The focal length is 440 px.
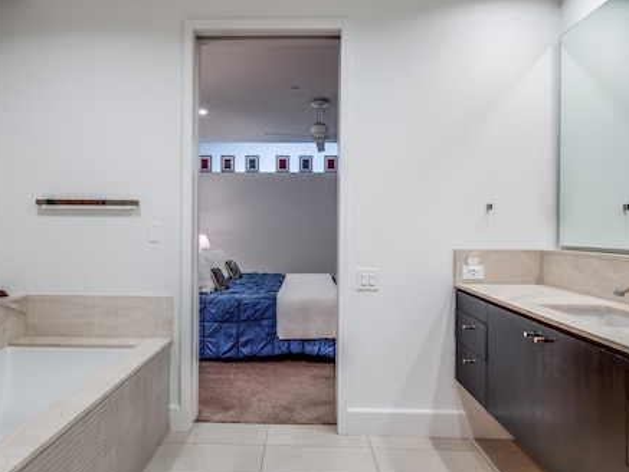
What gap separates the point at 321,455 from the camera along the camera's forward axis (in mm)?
2318

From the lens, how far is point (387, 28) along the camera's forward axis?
257cm

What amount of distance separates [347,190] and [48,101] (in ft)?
6.06

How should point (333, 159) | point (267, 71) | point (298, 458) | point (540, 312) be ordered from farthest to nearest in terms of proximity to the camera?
point (333, 159) > point (267, 71) > point (298, 458) > point (540, 312)

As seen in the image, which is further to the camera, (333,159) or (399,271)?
(333,159)

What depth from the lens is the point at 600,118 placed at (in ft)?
7.59

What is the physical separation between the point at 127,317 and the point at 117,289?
0.57 ft

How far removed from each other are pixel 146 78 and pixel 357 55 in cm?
125

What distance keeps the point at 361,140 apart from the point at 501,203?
887mm

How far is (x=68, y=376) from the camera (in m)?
2.34

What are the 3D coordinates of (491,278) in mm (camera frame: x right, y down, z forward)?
(1008, 243, 2571)

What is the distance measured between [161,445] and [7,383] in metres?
0.89

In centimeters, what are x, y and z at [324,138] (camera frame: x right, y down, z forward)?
(12, -129, 585)

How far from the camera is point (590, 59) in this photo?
2.37m

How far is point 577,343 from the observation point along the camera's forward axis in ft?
4.81

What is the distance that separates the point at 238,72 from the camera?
422cm

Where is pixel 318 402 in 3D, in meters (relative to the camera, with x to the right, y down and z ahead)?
(0.02, 1.15, 3.05)

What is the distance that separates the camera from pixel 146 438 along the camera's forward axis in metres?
2.14

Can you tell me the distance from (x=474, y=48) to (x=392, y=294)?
150 cm

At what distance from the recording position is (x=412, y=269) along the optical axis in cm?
258

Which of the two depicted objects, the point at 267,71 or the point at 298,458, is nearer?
the point at 298,458

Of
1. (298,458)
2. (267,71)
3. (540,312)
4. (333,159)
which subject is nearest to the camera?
(540,312)

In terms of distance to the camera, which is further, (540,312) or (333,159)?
(333,159)
